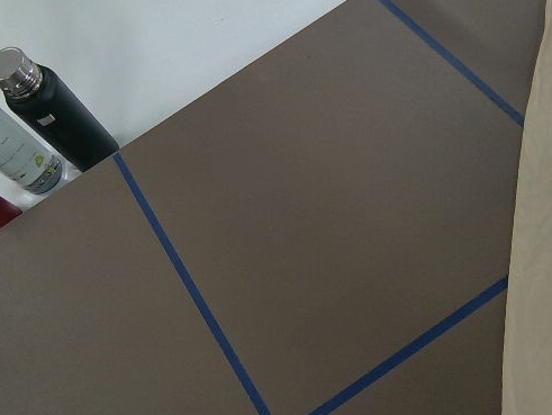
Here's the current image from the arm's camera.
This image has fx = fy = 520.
The real-world distance between the point at x=172, y=110 and the point at x=61, y=82 is approximately 7.4 inches.
The real-world distance between the point at x=263, y=289 and the point at x=182, y=62 is approximately 17.8 inches.
The real-world distance between the point at x=463, y=261 and the point at x=164, y=231 is approximately 13.0 inches.
In this photo, of the point at x=174, y=80 and the point at x=164, y=231, the more distant one is the point at x=174, y=80.
The range from the camera to the point at x=263, y=289 is 22.0 inches.
The picture puts the point at x=61, y=82 at a depth of 25.9 inches.
Measured from the camera, the closer of the point at x=172, y=110 and the point at x=463, y=261 is the point at x=463, y=261.
